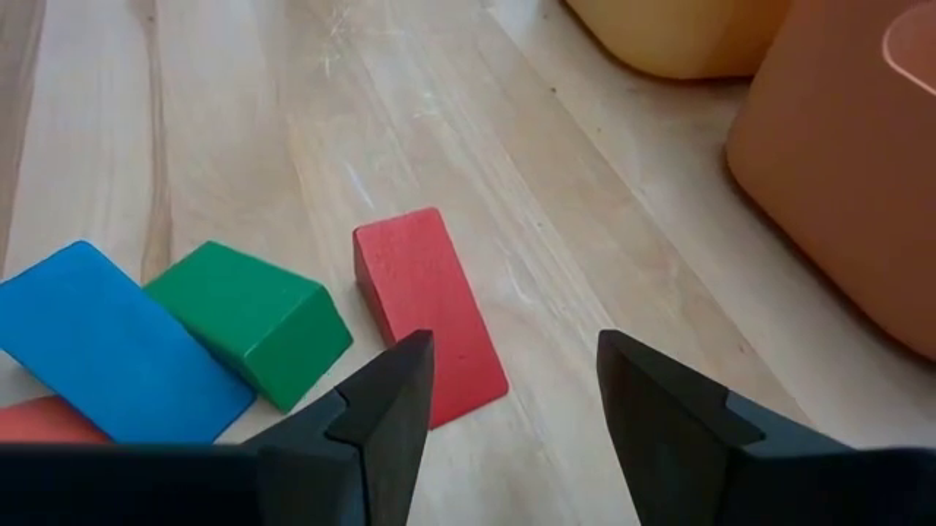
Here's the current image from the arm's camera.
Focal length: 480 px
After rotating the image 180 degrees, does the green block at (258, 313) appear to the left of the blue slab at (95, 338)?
Yes
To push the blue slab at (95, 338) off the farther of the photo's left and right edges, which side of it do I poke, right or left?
Left
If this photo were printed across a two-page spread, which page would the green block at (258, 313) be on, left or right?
Left
